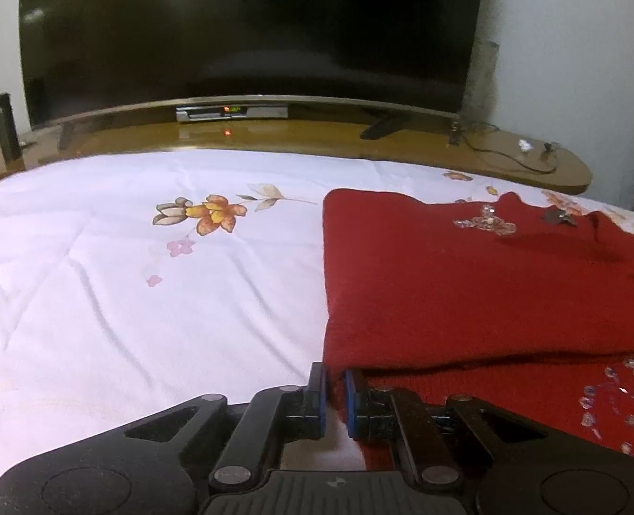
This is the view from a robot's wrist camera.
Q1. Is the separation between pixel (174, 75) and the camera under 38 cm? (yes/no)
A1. no

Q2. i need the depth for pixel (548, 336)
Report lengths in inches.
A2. 6.5 in

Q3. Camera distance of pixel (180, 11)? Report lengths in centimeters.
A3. 63.1 cm

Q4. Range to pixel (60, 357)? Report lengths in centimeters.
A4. 15.3 cm

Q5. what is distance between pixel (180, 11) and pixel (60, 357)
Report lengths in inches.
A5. 31.8 in

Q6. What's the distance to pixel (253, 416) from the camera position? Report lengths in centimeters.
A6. 8.5 cm

